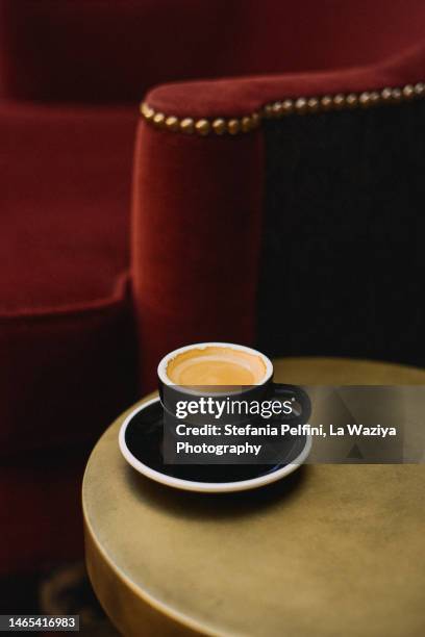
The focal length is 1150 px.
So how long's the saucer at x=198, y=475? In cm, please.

11.1

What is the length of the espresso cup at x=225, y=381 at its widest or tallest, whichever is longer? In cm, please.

10.0

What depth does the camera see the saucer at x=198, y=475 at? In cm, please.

71.3

